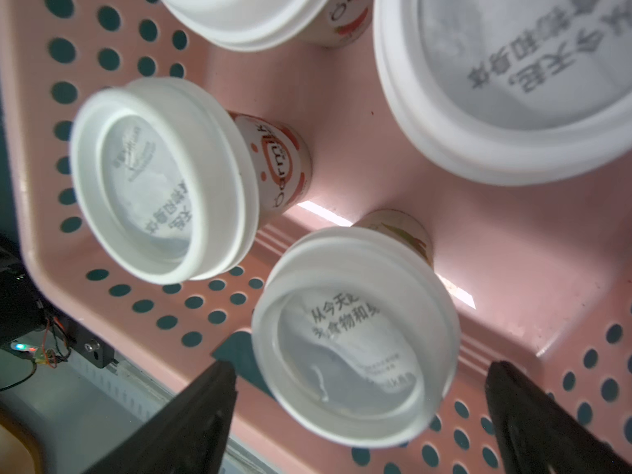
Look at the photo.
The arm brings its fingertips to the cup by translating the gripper 0.6 cm left, 2.3 cm up and 0.1 cm forward.
